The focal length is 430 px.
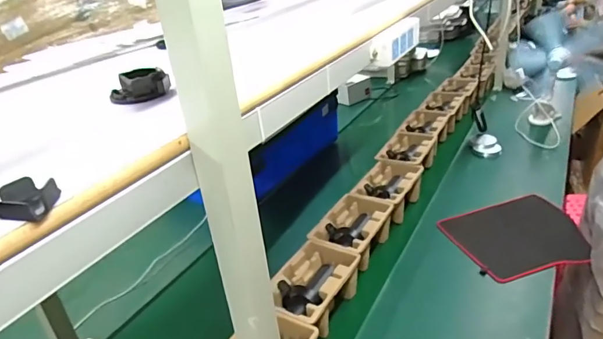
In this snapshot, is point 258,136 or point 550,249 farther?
point 550,249

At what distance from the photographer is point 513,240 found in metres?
1.225

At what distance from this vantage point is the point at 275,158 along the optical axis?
143.0 cm

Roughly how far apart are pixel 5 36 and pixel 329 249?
4.108ft

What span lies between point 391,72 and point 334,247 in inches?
55.87

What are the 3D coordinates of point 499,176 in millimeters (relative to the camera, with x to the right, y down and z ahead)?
(676, 25, 1483)

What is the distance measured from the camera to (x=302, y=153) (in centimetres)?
152.9

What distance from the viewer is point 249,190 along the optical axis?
43.3 centimetres

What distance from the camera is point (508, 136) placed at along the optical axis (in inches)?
61.10

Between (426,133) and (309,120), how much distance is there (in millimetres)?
418

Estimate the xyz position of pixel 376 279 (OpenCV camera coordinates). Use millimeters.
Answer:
(191, 280, 1110)

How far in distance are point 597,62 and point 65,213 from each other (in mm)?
2372

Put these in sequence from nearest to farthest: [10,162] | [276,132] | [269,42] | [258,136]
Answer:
[10,162] → [258,136] → [269,42] → [276,132]

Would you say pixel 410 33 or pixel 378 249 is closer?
pixel 410 33

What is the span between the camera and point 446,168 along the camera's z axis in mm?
1508

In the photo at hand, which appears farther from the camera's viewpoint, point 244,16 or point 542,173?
point 542,173

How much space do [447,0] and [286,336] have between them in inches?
32.86

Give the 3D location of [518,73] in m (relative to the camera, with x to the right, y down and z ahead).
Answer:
(0.789, -0.347, 1.578)

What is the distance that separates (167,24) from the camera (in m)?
0.346

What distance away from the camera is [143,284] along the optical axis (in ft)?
3.577

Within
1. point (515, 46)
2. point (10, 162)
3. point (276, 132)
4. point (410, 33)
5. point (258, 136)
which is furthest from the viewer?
point (515, 46)

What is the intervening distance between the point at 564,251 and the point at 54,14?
5.750ft

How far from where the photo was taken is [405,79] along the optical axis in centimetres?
231.2
